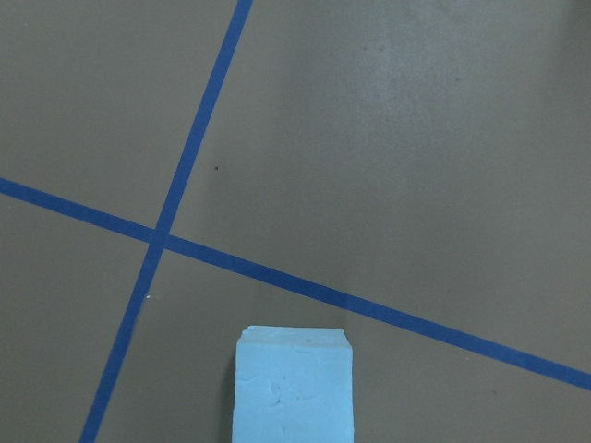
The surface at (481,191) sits 11.0in from the camera.
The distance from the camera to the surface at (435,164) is 11.1in.
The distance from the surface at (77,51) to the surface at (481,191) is 11.4in.
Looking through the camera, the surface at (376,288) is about 10.9in away.
